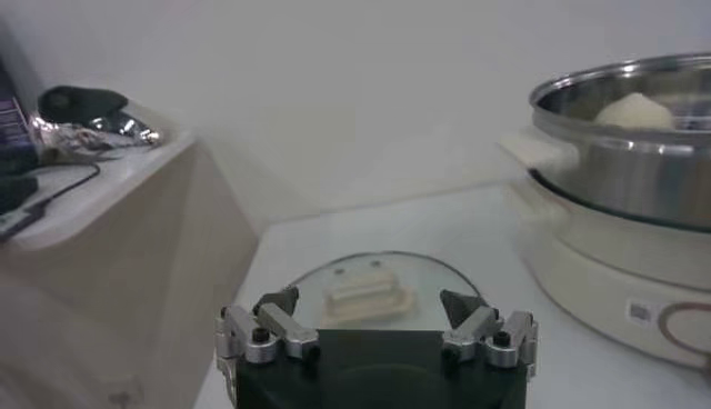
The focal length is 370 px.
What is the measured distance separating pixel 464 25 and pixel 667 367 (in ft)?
1.670

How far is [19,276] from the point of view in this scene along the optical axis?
0.770 metres

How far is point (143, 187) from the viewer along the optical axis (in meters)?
0.686

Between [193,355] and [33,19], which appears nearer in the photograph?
[33,19]

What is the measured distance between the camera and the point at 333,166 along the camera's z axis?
0.677 m

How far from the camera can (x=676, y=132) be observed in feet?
0.794

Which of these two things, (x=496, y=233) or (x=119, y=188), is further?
(x=496, y=233)

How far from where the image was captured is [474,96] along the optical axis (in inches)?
24.56

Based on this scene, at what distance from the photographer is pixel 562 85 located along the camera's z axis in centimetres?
41.9

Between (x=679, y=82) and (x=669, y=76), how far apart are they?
0.014 metres

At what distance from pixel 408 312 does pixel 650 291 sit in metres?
0.239

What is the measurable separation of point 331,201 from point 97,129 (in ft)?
1.305

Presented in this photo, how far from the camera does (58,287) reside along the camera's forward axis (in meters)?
0.782

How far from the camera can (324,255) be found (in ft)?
1.924

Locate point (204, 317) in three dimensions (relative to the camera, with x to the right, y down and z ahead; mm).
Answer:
(-344, 251, 821)

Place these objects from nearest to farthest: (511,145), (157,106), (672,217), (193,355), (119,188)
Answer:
(672,217) → (511,145) → (119,188) → (157,106) → (193,355)

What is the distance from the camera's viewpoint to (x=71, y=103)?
1.815 feet

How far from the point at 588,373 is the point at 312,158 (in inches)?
19.99

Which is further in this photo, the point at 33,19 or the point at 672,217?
the point at 33,19

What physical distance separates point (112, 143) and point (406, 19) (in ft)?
1.639

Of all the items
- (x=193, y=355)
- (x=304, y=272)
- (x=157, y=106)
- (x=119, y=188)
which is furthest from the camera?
(x=193, y=355)

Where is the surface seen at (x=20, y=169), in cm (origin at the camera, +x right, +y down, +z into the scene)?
(-53.7, -5.8, 57.7)

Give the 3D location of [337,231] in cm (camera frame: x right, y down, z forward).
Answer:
(-3.5, 4.5, 64.3)
